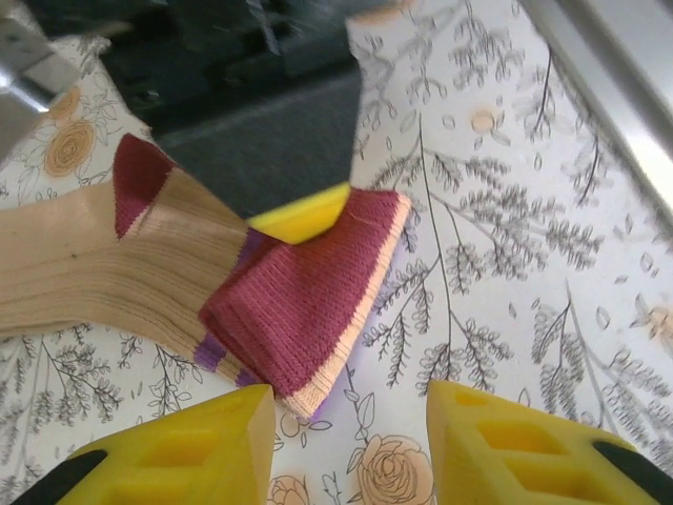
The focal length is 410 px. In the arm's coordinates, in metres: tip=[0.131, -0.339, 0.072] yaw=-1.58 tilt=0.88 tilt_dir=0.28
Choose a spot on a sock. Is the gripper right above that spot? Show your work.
Sock: at (290, 310)
Where the gripper would land: (400, 406)
Error right in the picture ≈ -0.030 m
Error up in the picture ≈ 0.032 m
Picture right, in the arm's axes = (cos(yaw), sin(yaw)) = (cos(-1.58), sin(-1.58)) = (-0.009, -1.000)
Picture up, in the arm's axes = (-sin(yaw), cos(yaw)) = (1.000, -0.009)
Move = error right * picture right + error up * picture up = -0.030 * (-0.009, -1.000) + 0.032 * (1.000, -0.009) = (0.032, 0.030) m
New position = tip + move = (0.131, -0.339) + (0.032, 0.030) = (0.163, -0.309) m
Distance to move = sqrt(0.032^2 + 0.030^2) = 0.044 m
Lined up (within 0.02 m)? 0.044 >= 0.02, so no
